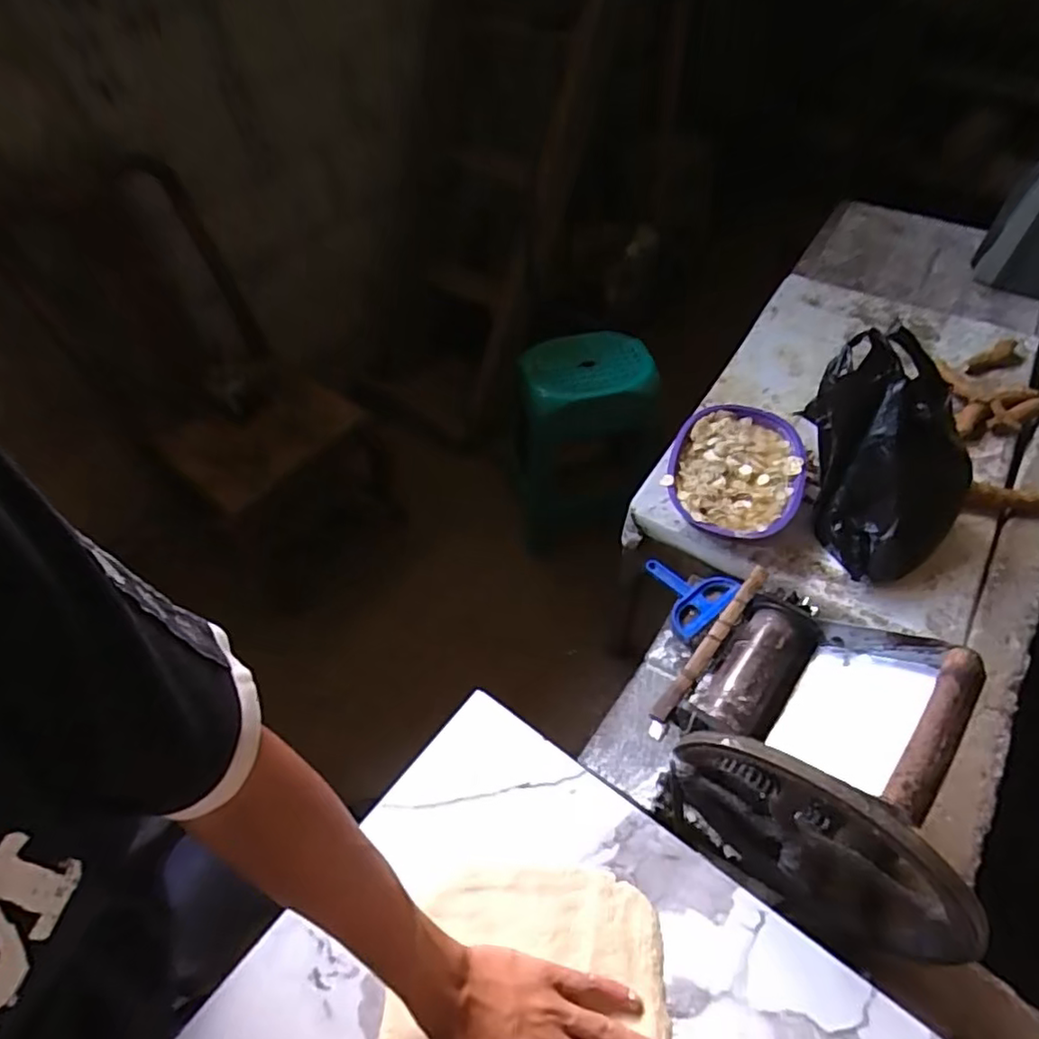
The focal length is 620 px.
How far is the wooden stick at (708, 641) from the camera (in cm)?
67.7
